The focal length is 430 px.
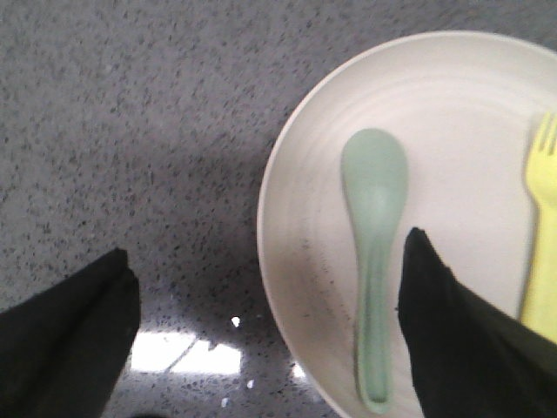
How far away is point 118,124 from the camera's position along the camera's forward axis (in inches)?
9.93

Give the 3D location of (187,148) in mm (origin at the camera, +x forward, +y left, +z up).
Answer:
(250, 54, 24)

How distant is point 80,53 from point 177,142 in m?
0.08

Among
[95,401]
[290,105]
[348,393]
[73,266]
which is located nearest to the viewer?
[95,401]

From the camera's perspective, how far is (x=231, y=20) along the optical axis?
0.883ft

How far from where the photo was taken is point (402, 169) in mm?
238

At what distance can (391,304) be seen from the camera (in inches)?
9.21

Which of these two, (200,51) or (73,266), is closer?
(73,266)

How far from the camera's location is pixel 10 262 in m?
0.23

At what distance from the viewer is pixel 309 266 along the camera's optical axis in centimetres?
23.6

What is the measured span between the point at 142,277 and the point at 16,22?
0.584ft

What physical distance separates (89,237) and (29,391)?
0.18m

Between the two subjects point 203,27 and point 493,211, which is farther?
point 203,27

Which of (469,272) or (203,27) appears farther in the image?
(203,27)

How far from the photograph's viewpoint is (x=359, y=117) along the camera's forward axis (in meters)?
0.25

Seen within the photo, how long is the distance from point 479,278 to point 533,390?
7.43 inches

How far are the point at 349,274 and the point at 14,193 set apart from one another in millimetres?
194

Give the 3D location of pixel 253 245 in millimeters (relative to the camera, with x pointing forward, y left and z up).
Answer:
(240, 14, -31)

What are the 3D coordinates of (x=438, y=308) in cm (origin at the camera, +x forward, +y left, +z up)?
(9.3, -3.5, -2.6)

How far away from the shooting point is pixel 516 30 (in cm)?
27.4

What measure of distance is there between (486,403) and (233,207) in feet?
0.60

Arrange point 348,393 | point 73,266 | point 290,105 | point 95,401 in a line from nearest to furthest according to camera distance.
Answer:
point 95,401 → point 348,393 → point 73,266 → point 290,105

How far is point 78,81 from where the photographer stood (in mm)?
258
